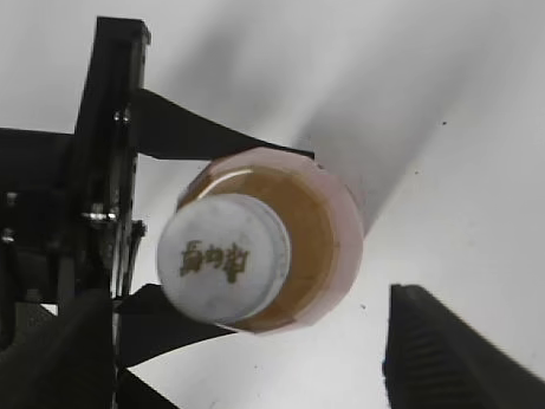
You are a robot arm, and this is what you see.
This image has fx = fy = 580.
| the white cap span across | 33 mm. |
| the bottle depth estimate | 134 mm. |
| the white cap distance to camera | 133 mm. |
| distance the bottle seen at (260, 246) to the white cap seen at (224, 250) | 9 mm. |
